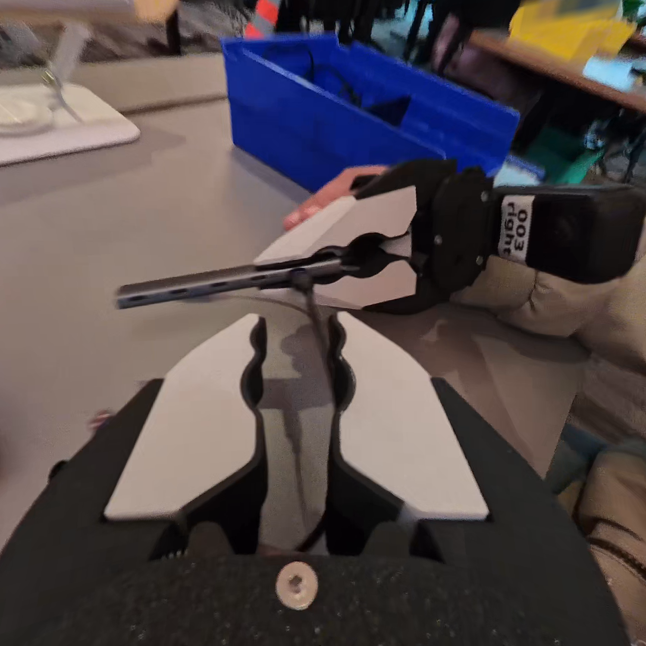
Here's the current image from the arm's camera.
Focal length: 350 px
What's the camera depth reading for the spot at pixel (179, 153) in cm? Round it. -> Approximately 42 centimetres.
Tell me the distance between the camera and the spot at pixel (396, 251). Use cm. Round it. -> The camera is 24 centimetres from the spot at pixel (396, 251).
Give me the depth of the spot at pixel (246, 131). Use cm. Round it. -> Somewhere near 43 centimetres.
